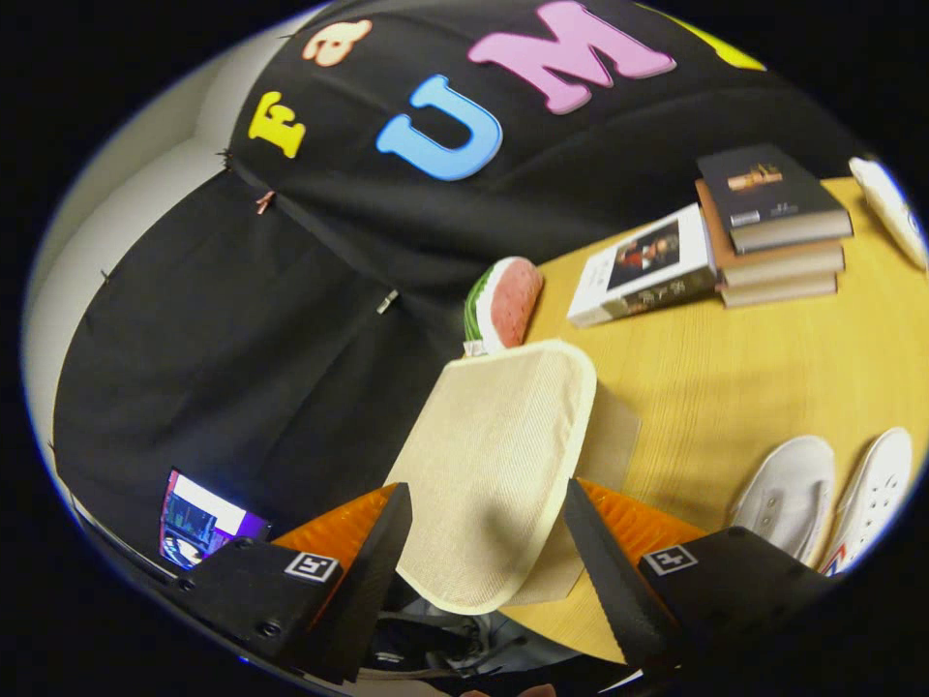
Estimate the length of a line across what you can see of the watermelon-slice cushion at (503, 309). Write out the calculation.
Real span ≈ 14.1 cm
Opposite edges: (467, 298), (532, 318)
Apparent span = √((532 - 467)² + (318 - 298)²) = 68 px
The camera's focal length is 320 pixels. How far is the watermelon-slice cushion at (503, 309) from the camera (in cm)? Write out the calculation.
Distance = focal length × real span / apparent span = 320 × 14.1 / 68 = 66.4 cm
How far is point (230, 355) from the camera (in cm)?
76.2
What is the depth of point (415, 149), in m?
0.62
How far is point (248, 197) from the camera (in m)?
0.80
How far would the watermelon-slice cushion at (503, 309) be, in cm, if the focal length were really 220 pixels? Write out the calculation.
Distance = focal length × real span / apparent span = 220 × 14.1 / 68 = 45.6 cm
